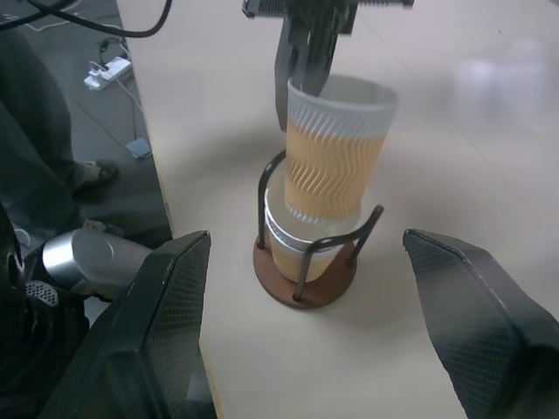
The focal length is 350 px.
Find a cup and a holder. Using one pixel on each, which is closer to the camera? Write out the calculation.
Cup: pixel (338, 128), depth: about 18.1 cm
Holder: pixel (325, 290), depth: about 33.6 cm
Comparison: 18.1 < 33.6
Closer to the camera: cup
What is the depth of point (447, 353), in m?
0.078
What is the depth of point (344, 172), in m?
0.205
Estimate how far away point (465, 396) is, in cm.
7.3
